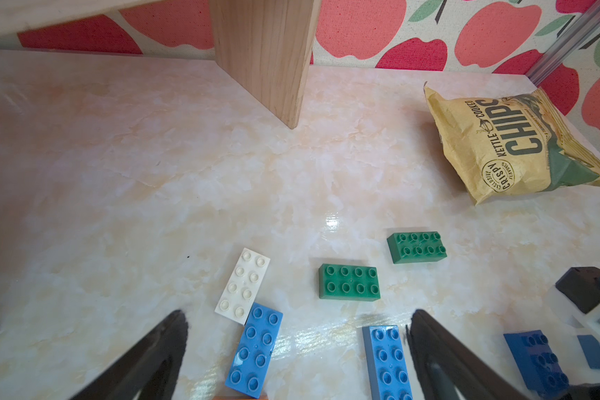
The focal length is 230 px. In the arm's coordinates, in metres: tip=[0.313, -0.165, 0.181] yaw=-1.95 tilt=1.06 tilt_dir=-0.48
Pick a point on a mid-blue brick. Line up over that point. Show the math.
Mid-blue brick: at (255, 349)
Where the gripper would land: (274, 339)
Error right in the image ≈ -0.017 m
Error up in the image ≈ -0.007 m
Image right, in the arm's axes = (cos(yaw), sin(yaw)) = (cos(-1.95), sin(-1.95)) = (-0.370, -0.929)
Image up, in the arm's axes = (-sin(yaw), cos(yaw)) = (0.929, -0.370)
Move = error right * image right + error up * image up = -0.017 * (-0.370, -0.929) + (-0.007) * (0.929, -0.370) = (0.000, 0.018) m
Goal = tip + move = (0.313, -0.165) + (0.000, 0.018) = (0.313, -0.147) m
Length of the move = sqrt(0.000^2 + 0.018^2) = 0.018 m
Lined up before the move (within 0.02 m)? 0.018 < 0.02, so yes
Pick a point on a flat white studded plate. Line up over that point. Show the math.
Flat white studded plate: at (243, 285)
Where the gripper would land: (274, 339)
Error right in the image ≈ -0.034 m
Error up in the image ≈ 0.045 m
Image right, in the arm's axes = (cos(yaw), sin(yaw)) = (cos(-1.95), sin(-1.95)) = (-0.370, -0.929)
Image up, in the arm's axes = (-sin(yaw), cos(yaw)) = (0.929, -0.370)
Move = error right * image right + error up * image up = -0.034 * (-0.370, -0.929) + 0.045 * (0.929, -0.370) = (0.054, 0.015) m
Goal = tip + move = (0.313, -0.165) + (0.054, 0.015) = (0.367, -0.150) m
Length of the move = sqrt(0.054^2 + 0.015^2) = 0.056 m
Lined up before the move (within 0.02 m)? 0.056 >= 0.02, so no
